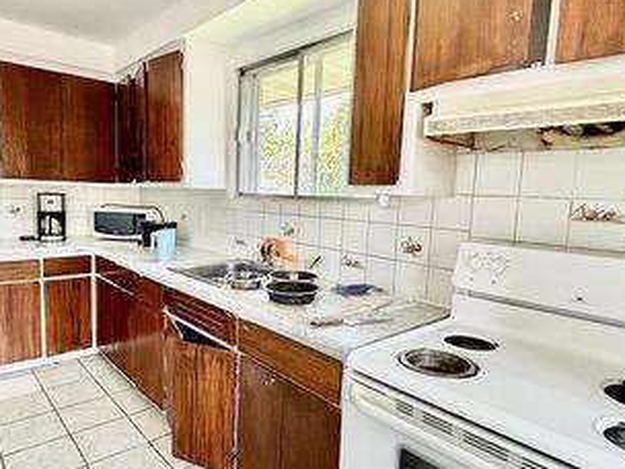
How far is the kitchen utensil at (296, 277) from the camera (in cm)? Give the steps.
Endpoints: (269, 275), (317, 276)
True span ≈ 24.0 cm
Apparent span = √((317 − 269)² + (276 − 275)²) = 48 px
Focal length ≈ 420 px
Distance = focal length × true span ÷ apparent span = 420 × 24.0 ÷ 48 = 210.0 cm
